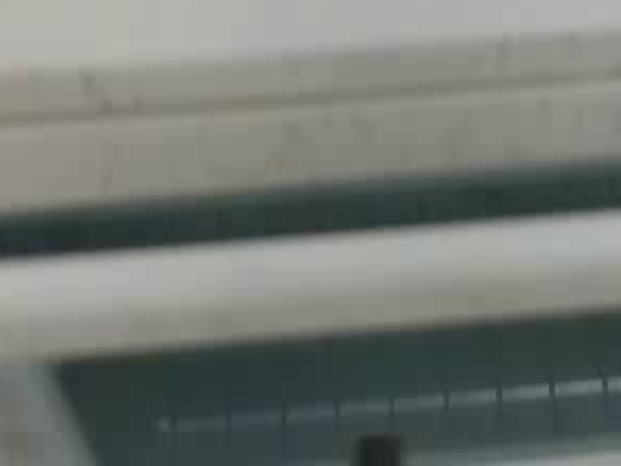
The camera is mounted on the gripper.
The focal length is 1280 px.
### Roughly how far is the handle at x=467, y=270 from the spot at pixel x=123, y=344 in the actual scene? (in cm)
Around 7.9 cm.

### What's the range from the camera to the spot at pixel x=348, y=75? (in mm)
302 mm from the camera.

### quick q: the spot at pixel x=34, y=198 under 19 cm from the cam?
no

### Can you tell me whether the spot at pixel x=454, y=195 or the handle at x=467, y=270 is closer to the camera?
The handle at x=467, y=270 is closer to the camera.

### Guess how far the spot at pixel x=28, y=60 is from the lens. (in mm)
Somewhere near 299 mm.

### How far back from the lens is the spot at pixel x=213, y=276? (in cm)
Roughly 28.4 cm from the viewpoint.

